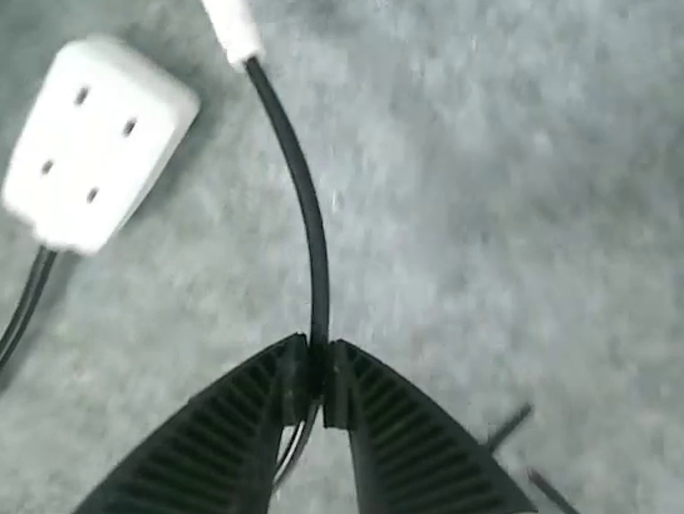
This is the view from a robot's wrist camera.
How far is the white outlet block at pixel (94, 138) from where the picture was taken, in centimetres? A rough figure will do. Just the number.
15

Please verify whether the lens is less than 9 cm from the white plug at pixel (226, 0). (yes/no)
no

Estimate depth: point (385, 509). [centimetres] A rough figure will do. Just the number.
8

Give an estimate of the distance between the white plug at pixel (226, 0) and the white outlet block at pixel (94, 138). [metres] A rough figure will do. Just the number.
0.05

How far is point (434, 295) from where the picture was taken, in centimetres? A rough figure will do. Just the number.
19

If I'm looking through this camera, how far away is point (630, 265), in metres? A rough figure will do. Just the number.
0.18

